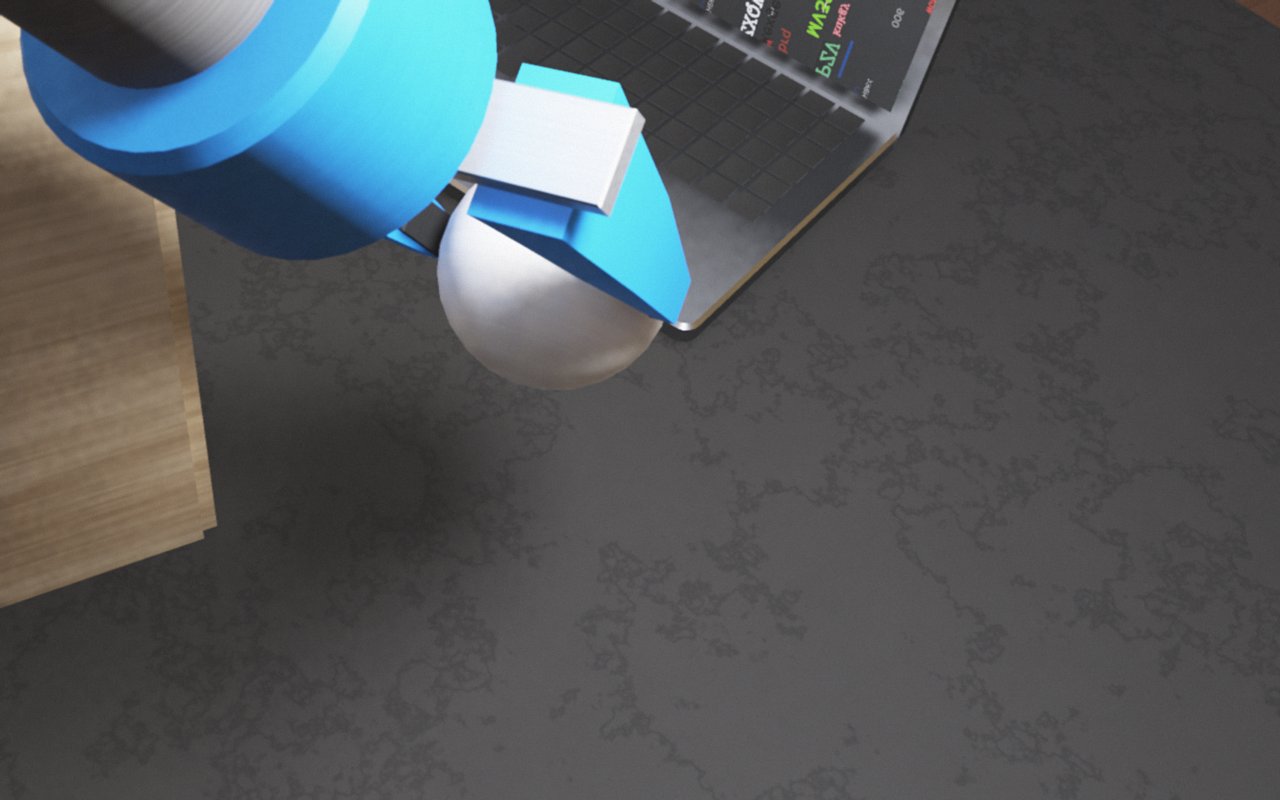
[request] So how far away from us is the point at [100, 743] in this picture? Use centimeters.
[reply] 48.9
[request] distance from camera to the point at [645, 126]? Use centimeters.
[reply] 72.5
[request] please estimate depth for the point at [1026, 726]
Use centimeters.
[reply] 54.7
[request] Roughly how far is the point at [100, 743] from the point at [211, 371] in the actual scene? Use centimeters.
[reply] 17.1
[request] From the camera, how far is the point at [1226, 413]? Use centimeters.
[reply] 67.3
